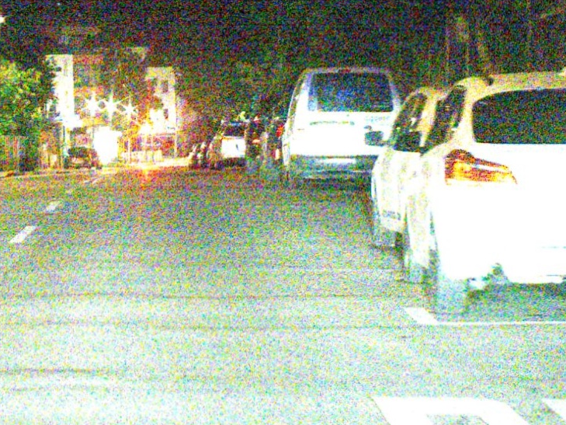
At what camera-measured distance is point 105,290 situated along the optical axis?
18704mm

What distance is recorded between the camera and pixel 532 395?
12711 mm

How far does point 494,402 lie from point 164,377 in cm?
180

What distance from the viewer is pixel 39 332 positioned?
51.9 feet

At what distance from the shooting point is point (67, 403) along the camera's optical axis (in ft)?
39.8

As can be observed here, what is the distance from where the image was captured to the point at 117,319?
649 inches

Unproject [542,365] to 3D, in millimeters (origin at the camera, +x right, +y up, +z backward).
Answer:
(1347, -790, -14043)

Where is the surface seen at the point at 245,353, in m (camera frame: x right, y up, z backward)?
(-0.20, -0.76, -14.63)

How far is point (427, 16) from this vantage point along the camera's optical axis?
5772 cm

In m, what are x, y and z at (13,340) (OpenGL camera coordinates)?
(-1.53, -0.72, -15.06)

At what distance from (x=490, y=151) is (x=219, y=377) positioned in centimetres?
431

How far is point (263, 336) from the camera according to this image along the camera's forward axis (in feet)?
50.6

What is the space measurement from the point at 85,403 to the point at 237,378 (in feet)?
4.80

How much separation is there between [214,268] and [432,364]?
692 cm

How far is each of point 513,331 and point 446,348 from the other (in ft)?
3.40

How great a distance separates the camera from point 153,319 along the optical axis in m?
16.5

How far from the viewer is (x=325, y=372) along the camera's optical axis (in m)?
13.5

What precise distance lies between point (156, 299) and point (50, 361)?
398 cm
